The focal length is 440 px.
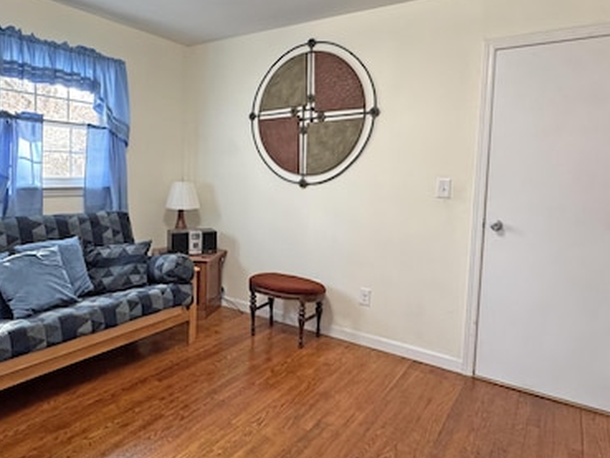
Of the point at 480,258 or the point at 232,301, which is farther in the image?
the point at 232,301

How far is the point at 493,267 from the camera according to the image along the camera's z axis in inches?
111

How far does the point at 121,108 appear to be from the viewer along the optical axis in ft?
11.0

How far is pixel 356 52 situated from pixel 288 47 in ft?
1.93

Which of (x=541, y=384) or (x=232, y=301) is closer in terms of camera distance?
(x=541, y=384)

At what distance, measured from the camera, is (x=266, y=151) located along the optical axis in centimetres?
360

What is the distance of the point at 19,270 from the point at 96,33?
1934mm

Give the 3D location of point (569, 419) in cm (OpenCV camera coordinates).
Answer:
(133, 96, 251)

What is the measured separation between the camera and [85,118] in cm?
317

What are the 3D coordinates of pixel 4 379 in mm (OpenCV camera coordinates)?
(-1436, 712, 1993)

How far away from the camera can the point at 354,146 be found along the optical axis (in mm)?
3216

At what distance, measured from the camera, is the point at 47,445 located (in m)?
1.88

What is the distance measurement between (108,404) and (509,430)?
2.01m

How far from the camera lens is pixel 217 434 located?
2092mm

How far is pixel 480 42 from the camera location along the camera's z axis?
274cm

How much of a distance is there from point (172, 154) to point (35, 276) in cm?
192

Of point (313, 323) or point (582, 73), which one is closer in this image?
point (582, 73)

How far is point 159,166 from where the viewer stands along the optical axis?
384cm

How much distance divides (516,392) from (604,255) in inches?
35.5

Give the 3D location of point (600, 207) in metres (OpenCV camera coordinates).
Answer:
(1.51, -0.12, 2.50)

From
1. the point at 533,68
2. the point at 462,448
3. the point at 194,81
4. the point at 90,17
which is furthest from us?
the point at 194,81

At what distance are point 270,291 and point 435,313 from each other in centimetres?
112

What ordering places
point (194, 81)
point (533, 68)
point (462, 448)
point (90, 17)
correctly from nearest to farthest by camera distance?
point (462, 448)
point (533, 68)
point (90, 17)
point (194, 81)
